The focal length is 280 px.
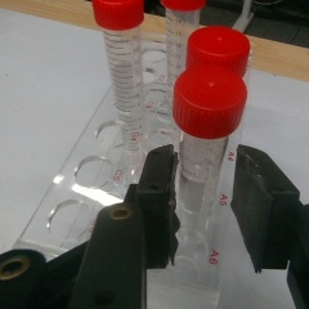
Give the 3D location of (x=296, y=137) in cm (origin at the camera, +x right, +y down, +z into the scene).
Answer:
(12.0, -1.5, 22.7)

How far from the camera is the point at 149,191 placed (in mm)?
75

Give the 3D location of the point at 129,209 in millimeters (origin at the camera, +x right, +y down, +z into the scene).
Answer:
(-6, 14, 73)

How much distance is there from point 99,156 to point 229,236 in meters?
0.102

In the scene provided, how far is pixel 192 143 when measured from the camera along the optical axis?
7.0cm

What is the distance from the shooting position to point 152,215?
0.246 feet

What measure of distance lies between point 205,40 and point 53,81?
23.0 centimetres

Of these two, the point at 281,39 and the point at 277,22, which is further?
the point at 277,22

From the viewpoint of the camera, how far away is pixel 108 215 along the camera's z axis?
0.234 feet

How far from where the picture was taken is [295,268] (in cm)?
6.9

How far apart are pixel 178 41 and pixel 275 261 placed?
110mm

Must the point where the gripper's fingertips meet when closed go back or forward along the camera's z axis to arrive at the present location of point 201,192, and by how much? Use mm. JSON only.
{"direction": "back", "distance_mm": 24}

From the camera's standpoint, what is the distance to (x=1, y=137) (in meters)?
0.243

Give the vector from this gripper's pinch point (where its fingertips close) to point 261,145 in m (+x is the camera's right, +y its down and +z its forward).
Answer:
(0.070, -0.013, 0.112)

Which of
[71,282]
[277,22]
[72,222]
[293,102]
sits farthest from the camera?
[277,22]

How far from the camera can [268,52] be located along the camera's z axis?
0.334 m

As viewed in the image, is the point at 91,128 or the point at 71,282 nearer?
the point at 71,282

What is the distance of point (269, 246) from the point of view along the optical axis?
7.3 cm

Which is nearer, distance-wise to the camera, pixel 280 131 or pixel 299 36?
pixel 280 131

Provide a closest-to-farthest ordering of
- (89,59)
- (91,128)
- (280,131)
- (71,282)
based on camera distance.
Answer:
1. (71,282)
2. (91,128)
3. (280,131)
4. (89,59)

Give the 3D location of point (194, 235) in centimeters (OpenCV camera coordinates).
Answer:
(1.3, 2.6, 9.0)

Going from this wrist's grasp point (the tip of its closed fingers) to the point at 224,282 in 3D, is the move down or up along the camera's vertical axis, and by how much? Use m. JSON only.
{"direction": "down", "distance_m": 0.070}

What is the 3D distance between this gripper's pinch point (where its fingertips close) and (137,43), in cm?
6.4

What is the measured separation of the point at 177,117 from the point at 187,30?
8.5 centimetres

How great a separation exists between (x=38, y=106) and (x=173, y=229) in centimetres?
22.6

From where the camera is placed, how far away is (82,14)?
0.407 meters

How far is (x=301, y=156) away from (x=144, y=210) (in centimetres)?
18.5
